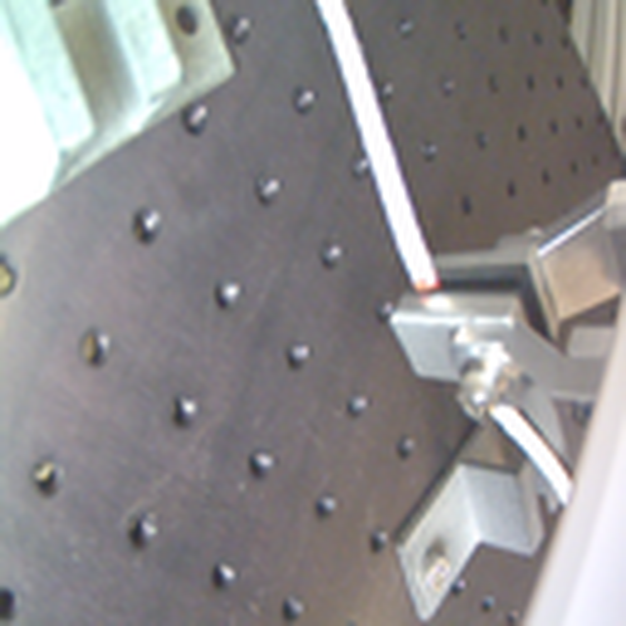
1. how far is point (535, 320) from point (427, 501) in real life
about 69 millimeters
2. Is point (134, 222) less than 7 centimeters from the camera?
nope
